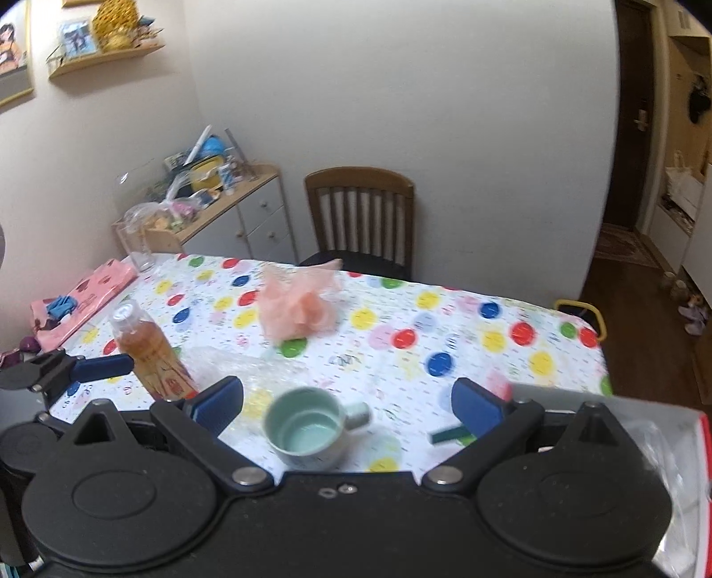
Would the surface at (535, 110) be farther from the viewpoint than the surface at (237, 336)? yes
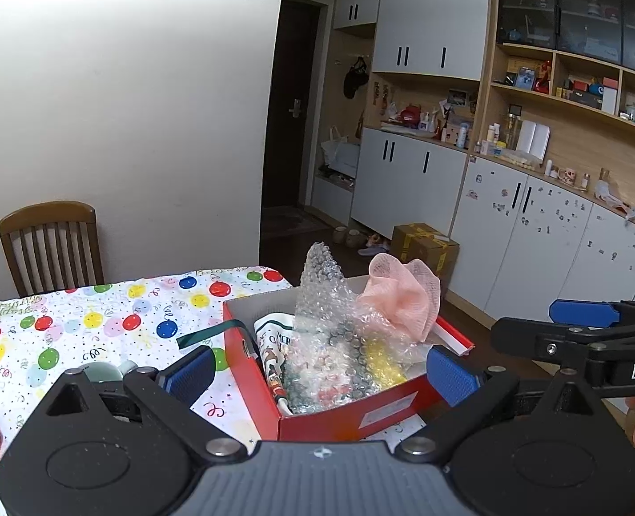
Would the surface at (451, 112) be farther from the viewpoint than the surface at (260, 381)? yes
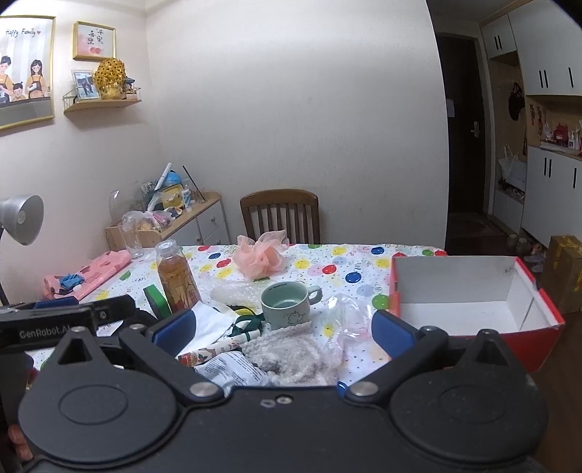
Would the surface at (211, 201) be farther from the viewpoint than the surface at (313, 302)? yes
